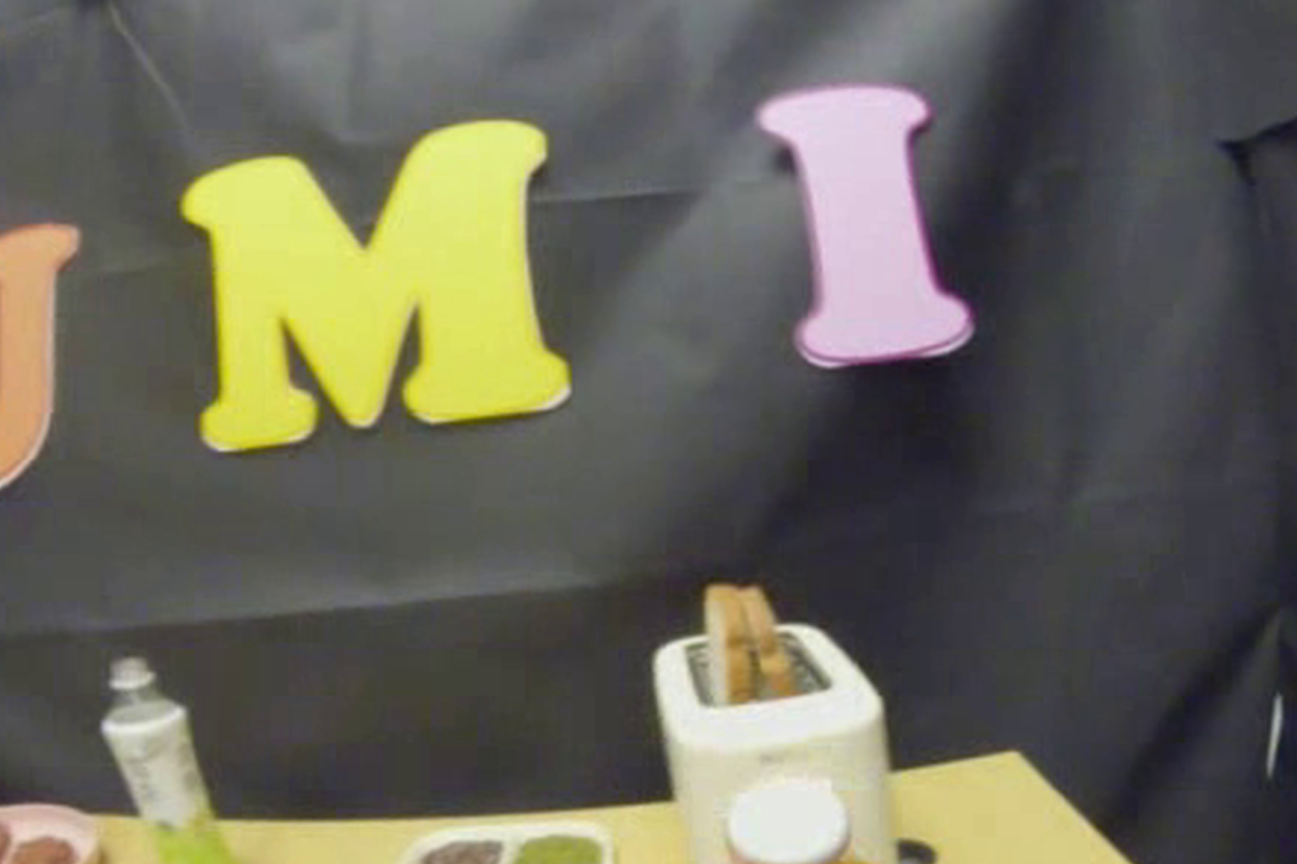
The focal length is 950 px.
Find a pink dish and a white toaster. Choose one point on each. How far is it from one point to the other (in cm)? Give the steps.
Pink dish: pixel (45, 833), depth ~ 59.4 cm
White toaster: pixel (794, 738), depth ~ 51.6 cm
Offset across the image ~ 68.4 cm
Depth offset = 59.4 - 51.6 = 7.8 cm
Total distance = sqrt(offset across the image**2 + depth offset**2) = sqrt(68.4**2 + 7.8**2) = 68.8 cm
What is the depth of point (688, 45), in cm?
80.7
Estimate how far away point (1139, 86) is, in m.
0.861
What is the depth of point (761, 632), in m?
0.613
